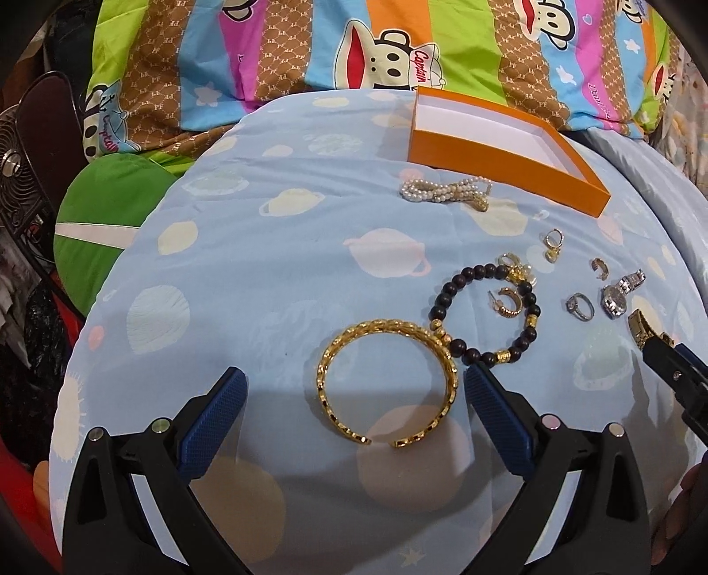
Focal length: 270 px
What's the additional depth of the spot at x=190, y=287 compared with the spot at x=399, y=461? Answer in a sentence. From the viewpoint, the spot at x=190, y=287 is farther than the spot at x=399, y=461 by approximately 48 mm.
For this image, determine the depth of the spot at x=190, y=160. Answer in a sentence. The spot at x=190, y=160 has a depth from the camera of 424 mm.
Report the depth value at the spot at x=432, y=474. Answer in a sentence. The spot at x=432, y=474 has a depth from the camera of 87 mm.
